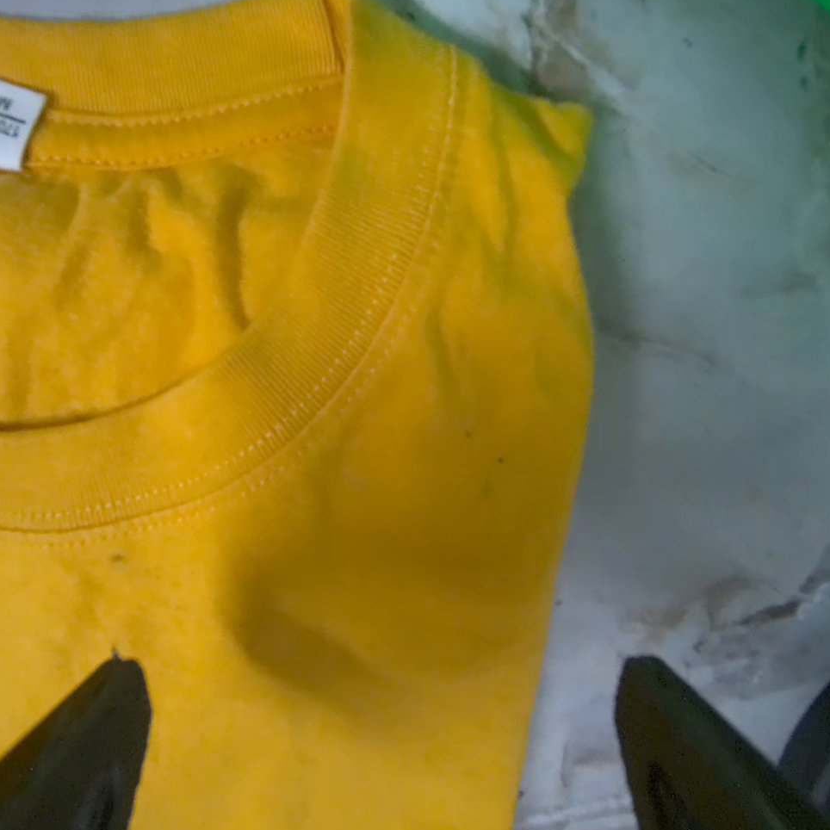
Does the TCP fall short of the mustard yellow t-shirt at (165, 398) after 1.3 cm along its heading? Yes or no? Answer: yes
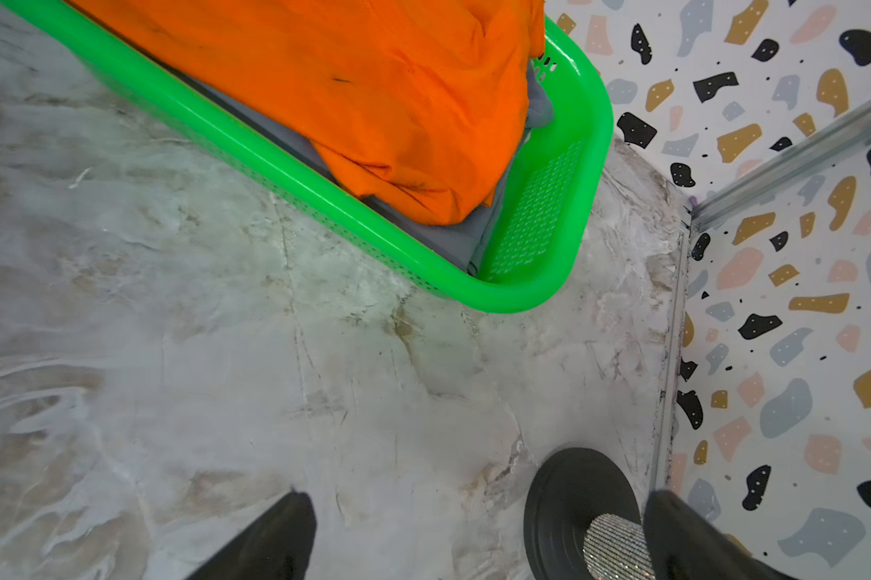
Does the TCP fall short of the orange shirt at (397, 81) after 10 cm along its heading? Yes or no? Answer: yes
